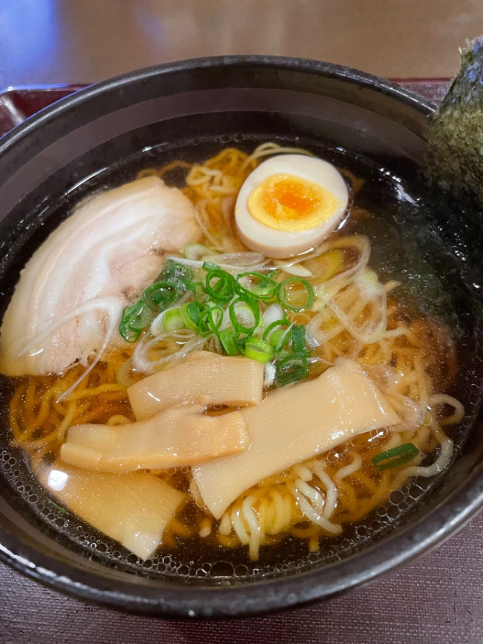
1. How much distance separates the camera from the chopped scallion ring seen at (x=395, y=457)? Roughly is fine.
approx. 0.20m
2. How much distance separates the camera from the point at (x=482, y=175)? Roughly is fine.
approx. 0.21m
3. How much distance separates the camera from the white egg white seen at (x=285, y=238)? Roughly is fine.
approx. 0.24m
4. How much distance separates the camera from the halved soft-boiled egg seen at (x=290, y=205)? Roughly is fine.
approx. 0.24m
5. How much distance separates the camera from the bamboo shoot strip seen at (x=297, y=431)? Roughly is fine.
approx. 0.19m
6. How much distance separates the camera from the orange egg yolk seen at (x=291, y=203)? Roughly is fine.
approx. 0.24m
